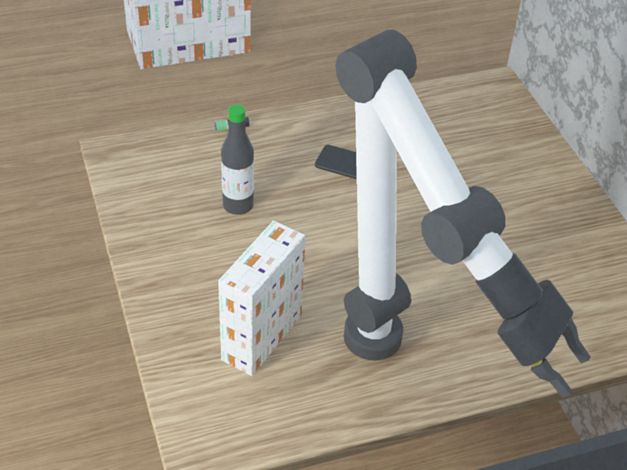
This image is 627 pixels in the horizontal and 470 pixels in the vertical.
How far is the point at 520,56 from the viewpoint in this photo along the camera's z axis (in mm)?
2281

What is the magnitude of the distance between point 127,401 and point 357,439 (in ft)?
3.009

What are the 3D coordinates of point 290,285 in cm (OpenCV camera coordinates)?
(-3.8, 8.3, 168.9)

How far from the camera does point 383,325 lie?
1703mm

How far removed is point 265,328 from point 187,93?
65.96 inches

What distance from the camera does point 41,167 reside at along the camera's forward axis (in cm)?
294.0

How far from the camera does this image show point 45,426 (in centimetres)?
233.5

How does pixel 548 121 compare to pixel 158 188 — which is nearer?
pixel 158 188

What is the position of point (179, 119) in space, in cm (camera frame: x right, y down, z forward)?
(-40.3, -34.9, 311.4)

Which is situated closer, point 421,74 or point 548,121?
point 548,121

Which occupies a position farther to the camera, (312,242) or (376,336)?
(312,242)

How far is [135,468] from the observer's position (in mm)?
2269

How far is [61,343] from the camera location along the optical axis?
2502mm

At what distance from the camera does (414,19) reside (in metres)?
3.539

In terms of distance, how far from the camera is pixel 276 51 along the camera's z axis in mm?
3378

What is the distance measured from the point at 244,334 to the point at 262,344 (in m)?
0.056

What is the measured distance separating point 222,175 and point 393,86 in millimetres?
614
